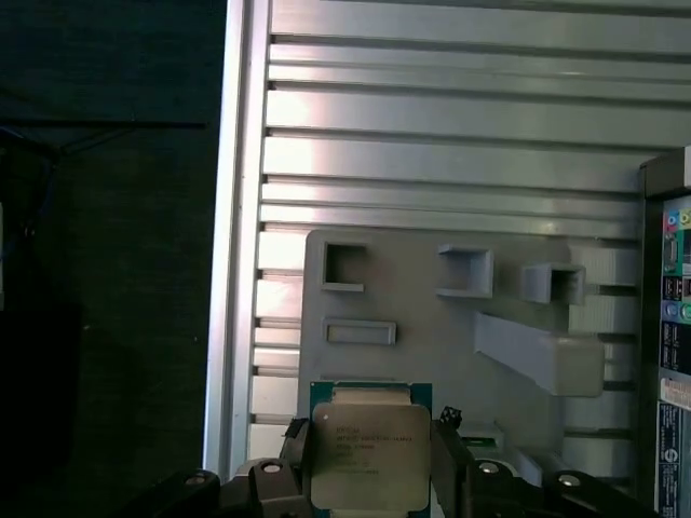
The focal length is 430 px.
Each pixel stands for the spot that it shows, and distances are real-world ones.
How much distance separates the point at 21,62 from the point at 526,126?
147.6 centimetres

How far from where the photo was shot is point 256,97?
35.9 cm

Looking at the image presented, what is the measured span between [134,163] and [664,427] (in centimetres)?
128.1

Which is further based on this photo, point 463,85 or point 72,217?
point 72,217

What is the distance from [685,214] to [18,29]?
1646 millimetres

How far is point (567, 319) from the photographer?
350 millimetres

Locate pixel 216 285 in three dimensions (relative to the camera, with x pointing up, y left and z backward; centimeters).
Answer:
(-1.7, 10.6, -35.4)

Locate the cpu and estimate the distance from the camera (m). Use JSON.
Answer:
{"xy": [367, 454], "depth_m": 0.154}

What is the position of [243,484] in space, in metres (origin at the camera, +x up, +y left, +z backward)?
(-0.056, 0.026, -0.109)

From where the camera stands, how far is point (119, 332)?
1188 millimetres

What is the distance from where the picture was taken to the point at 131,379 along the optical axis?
118.3 cm

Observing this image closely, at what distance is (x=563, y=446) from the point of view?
1.153ft

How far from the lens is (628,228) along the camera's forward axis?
1.167ft

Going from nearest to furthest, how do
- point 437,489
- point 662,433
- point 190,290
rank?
point 437,489 → point 662,433 → point 190,290

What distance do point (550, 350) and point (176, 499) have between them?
0.18 metres

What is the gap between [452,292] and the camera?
0.31m

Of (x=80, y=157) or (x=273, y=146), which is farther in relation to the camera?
(x=80, y=157)

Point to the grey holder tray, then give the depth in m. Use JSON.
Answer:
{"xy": [432, 357], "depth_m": 0.347}

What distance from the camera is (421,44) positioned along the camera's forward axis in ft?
1.18
